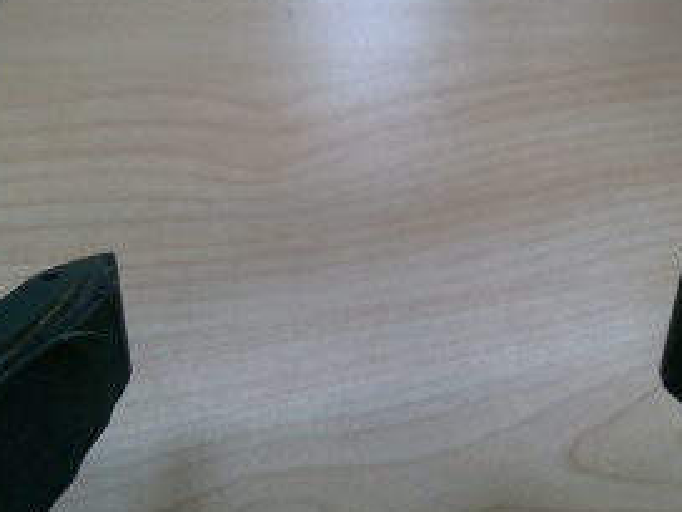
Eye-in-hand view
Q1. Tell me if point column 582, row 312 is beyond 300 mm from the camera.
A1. No.

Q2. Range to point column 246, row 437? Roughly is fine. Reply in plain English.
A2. Close to 117 mm.

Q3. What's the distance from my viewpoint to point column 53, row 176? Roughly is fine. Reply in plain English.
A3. The camera is 151 mm from point column 53, row 176.

